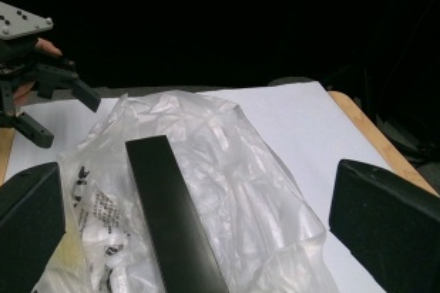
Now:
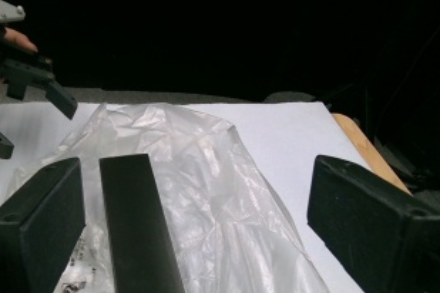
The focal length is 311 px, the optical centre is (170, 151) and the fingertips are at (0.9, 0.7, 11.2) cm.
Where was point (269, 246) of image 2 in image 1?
[276, 205]
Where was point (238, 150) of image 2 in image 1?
[243, 124]
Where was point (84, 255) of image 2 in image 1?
[120, 223]
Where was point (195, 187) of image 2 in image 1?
[208, 162]
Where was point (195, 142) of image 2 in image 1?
[206, 123]
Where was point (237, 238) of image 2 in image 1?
[248, 201]
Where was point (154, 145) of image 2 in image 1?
[170, 128]
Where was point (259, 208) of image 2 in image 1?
[265, 169]
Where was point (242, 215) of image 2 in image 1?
[251, 177]
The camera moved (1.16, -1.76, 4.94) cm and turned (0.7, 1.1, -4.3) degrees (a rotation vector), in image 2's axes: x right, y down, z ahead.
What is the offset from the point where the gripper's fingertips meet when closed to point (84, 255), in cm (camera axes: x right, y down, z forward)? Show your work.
Match in image 1: (120, 223)
Lens distortion: small
With the camera's turn undone = (120, 223) rotated by (-0.7, -1.1, 4.3) degrees = (108, 223)
Disparity in y = 223 - 255 = -32 px
Pixels from centre = 223 - 151 = 72 px
Depth = (focal length * move down - pixels from centre * move ahead) / disparity = (311 * (-1.76) - 72 * 4.94) / (-32) = (-547.36 - 355.68) / (-32) = -903.04 / (-32) = 28.2 cm
Right of the camera = (x - centre x) * depth / focal length = (84 - 170) * 28.2 / 311 = -7.8 cm
Down from the camera = (y - centre y) * depth / focal length = (255 - 151) * 28.2 / 311 = 9.4 cm
From the fingertips = (right, down, depth) - fingertips = (-7.8, 9.4, 28.2) - (0.9, 0.7, 11.2) = (-8.7, 8.7, 17.0) cm
Would the fingertips close on that exact spot? no
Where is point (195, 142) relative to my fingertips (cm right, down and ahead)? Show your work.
Match in image 1: (206, 123)
Lens distortion: small
With the camera's turn undone = (206, 123) rotated by (-0.7, -1.1, 4.3) degrees = (202, 129)
Disparity in y = 129 - 142 = -13 px
Pixels from centre = 129 - 151 = -22 px
Depth = (focal length * move down - pixels from centre * move ahead) / disparity = (311 * (-1.76) - (-22) * 4.94) / (-13) = (-547.36 - (-108.68)) / (-13) = -438.68 / (-13) = 33.7 cm
Right of the camera = (x - centre x) * depth / focal length = (195 - 170) * 33.7 / 311 = 2.7 cm
Down from the camera = (y - centre y) * depth / focal length = (142 - 151) * 33.7 / 311 = -1.0 cm
From the fingertips = (right, down, depth) - fingertips = (2.7, -1.0, 33.7) - (0.9, 0.7, 11.2) = (1.8, -1.7, 22.5) cm
Would the fingertips close on that exact spot? no
